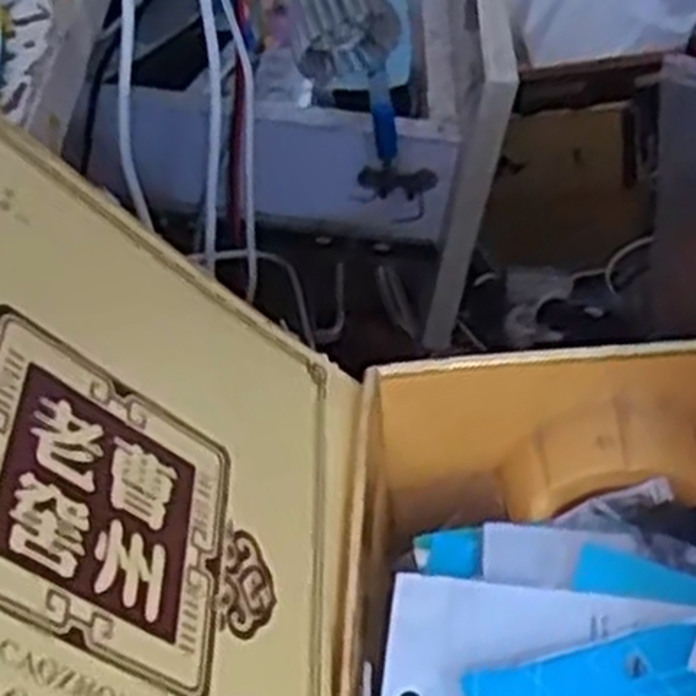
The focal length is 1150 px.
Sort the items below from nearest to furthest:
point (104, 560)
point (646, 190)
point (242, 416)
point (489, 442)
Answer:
point (104, 560)
point (242, 416)
point (489, 442)
point (646, 190)

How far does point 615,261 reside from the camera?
3.319 feet

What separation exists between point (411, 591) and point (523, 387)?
69mm

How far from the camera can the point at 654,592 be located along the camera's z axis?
1.007ft

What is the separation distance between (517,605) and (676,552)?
0.159 feet

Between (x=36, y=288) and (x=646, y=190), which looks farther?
(x=646, y=190)

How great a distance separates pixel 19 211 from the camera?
0.26 meters

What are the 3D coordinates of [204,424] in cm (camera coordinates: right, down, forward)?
(-3.4, 1.8, 27.6)

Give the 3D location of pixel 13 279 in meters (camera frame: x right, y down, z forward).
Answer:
(-0.072, -0.015, 0.249)

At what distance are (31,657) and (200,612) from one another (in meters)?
0.05

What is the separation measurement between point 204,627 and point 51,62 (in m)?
0.16

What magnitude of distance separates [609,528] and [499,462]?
49 millimetres

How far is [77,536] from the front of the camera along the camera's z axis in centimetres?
22.9

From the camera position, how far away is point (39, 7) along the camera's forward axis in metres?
0.32

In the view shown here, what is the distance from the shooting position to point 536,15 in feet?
3.60

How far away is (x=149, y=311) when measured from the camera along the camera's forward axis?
285 millimetres

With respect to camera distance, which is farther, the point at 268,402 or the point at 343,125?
the point at 343,125

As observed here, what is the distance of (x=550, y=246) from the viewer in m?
1.02

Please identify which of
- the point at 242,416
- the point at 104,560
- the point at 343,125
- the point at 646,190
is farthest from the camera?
the point at 646,190

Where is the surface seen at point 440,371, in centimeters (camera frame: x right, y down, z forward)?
(2.7, 0.7, 33.1)

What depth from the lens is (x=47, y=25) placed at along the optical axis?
1.045 feet

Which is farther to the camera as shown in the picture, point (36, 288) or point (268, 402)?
point (268, 402)

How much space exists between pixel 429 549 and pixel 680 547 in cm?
7.0
